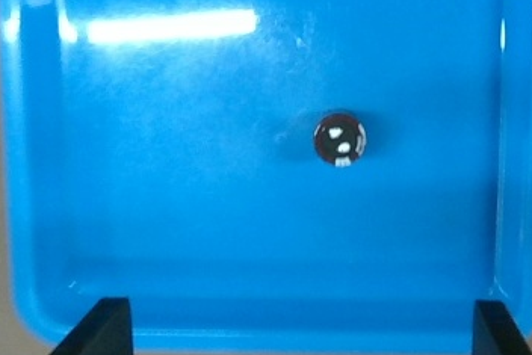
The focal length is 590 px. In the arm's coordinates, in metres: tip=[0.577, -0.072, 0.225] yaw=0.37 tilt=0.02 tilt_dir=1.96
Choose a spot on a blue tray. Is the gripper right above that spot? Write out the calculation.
Blue tray: pixel (177, 53)
Spot straight below the gripper: (324, 184)
Error right in the image ≈ -0.093 m
Error up in the image ≈ 0.087 m
Image right, in the arm's axes = (cos(yaw), sin(yaw)) = (cos(0.37), sin(0.37)) = (0.932, 0.362)
Image up, in the arm's axes = (-sin(yaw), cos(yaw)) = (-0.362, 0.932)
Move = error right · image right + error up · image up = -0.093 · (0.932, 0.362) + 0.087 · (-0.362, 0.932) = (-0.118, 0.047) m
Goal = tip + move = (0.577, -0.072) + (-0.118, 0.047) = (0.459, -0.025) m
Length of the move = √((-0.118)² + 0.047²) = 0.127 m
Lined up (within 0.02 m)? 0.127 ≥ 0.02, so no
